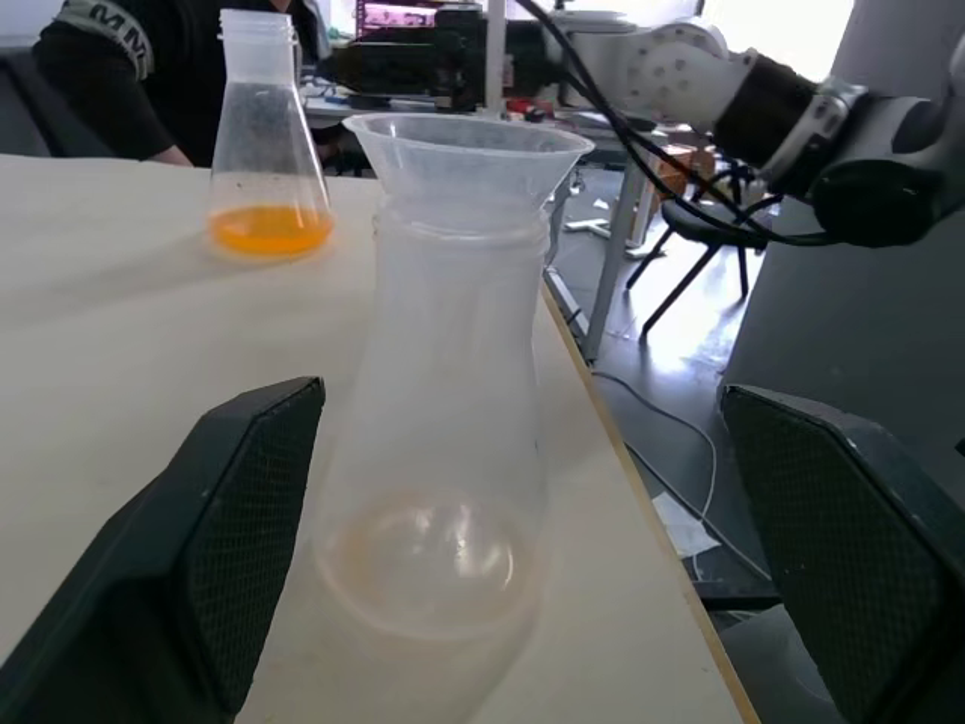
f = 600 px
Tell me if the orange liquid would slide into a 4.8 centimetres opening without touching the sides. Yes.
What's the camera's distance to the bottle at <269, 199> (centimeters)? No need to be exact. Leave out the unit. 40
distance from camera to the orange liquid (centimeters)? No need to be exact. Leave out the unit. 40
How long is the orange liquid in actual size (centimeters)? No need to be exact. Leave out the unit. 8
